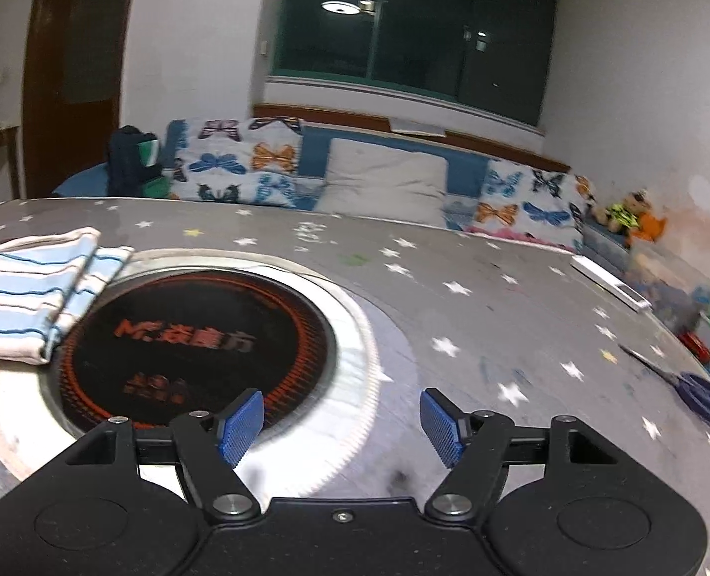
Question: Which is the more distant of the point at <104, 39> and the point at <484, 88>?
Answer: point at <484, 88>

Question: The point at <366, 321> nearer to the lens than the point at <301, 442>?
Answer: no

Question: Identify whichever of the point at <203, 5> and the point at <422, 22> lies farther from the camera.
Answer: point at <422, 22>

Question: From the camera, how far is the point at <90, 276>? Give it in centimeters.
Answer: 30

